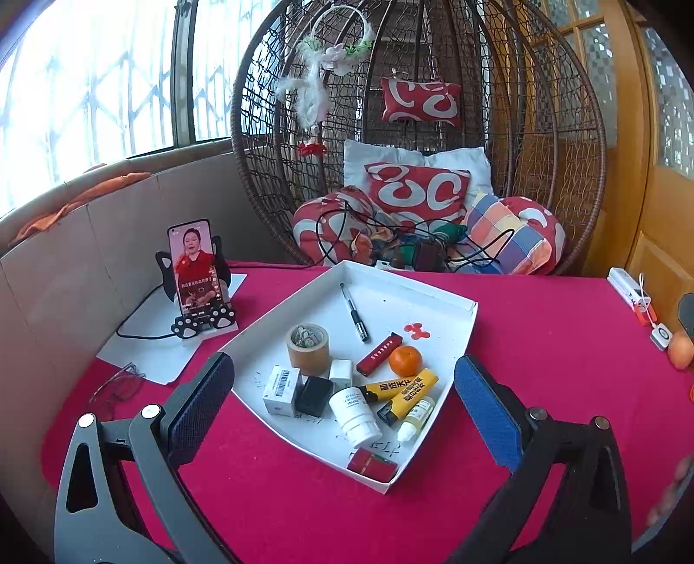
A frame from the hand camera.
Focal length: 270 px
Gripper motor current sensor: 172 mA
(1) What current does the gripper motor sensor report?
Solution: The gripper motor current sensor reports 172 mA.
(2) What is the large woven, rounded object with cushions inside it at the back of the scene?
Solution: It is a wicker hanging-style egg chair.
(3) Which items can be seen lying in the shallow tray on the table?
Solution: The tray holds a pen, a roll of tape, small boxes, a black cube, white bottles, yellow tubes, an orange round fruit and some red items.
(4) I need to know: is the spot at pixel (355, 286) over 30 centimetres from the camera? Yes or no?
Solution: yes
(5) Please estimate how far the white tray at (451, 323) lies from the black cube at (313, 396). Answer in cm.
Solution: 24.2
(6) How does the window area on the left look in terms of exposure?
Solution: Very bright and overexposed
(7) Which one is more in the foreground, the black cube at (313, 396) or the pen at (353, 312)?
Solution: black cube
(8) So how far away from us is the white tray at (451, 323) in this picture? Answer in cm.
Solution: 39.3
